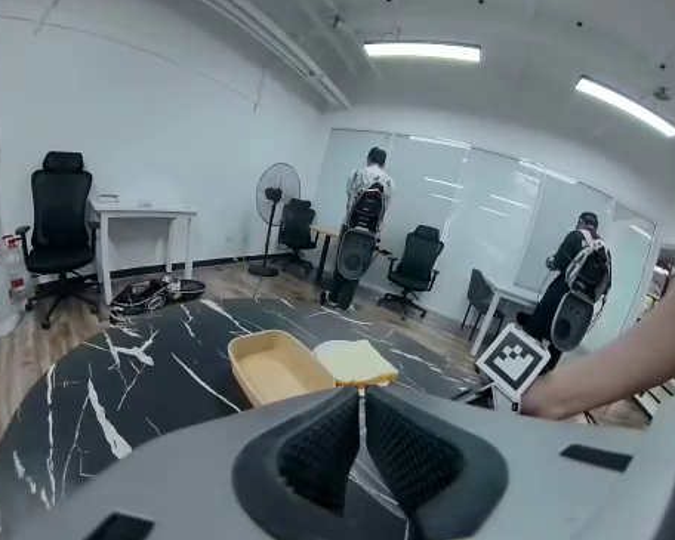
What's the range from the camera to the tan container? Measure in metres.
0.37 metres
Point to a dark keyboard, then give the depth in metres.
can't see any dark keyboard
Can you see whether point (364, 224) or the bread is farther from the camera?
point (364, 224)
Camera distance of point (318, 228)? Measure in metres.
2.76 metres
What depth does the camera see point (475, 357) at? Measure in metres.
1.87 metres
